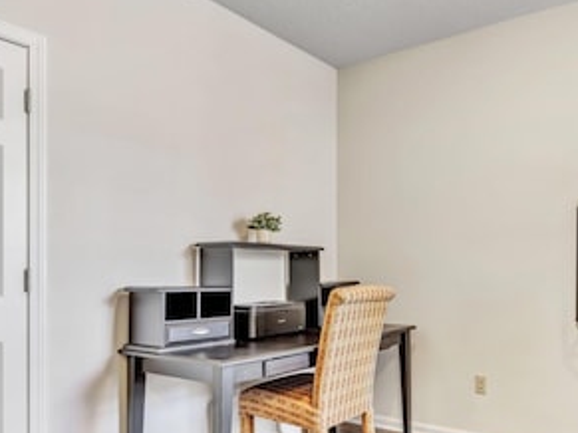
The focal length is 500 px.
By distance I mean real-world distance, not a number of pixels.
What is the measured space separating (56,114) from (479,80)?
2.26 m

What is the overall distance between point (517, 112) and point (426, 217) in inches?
35.0

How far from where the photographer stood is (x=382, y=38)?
3.40 metres

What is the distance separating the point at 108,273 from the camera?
8.59 ft

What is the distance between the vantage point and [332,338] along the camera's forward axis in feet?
7.65

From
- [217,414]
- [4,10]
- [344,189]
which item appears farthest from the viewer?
[344,189]

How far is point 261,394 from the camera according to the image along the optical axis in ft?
8.64

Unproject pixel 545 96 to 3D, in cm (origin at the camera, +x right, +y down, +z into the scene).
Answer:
(151, -72, 275)

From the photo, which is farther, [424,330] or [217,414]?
[424,330]

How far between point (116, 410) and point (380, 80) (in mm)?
2639

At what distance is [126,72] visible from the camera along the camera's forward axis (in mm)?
2786

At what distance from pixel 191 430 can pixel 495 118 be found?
8.29ft

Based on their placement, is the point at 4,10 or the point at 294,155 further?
the point at 294,155

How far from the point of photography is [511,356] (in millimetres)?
2728

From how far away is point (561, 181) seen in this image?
8.61 ft

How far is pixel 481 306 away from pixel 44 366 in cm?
225

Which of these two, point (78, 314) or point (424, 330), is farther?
point (424, 330)

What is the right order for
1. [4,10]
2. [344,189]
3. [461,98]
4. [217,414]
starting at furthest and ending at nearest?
[344,189] > [461,98] > [4,10] > [217,414]

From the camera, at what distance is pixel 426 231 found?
327 centimetres

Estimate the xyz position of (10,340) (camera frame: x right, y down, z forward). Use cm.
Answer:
(-106, 52, 234)

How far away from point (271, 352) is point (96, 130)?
129 centimetres

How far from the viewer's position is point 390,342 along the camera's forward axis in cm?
298

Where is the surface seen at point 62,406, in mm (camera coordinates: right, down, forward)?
(-935, 843, 2432)
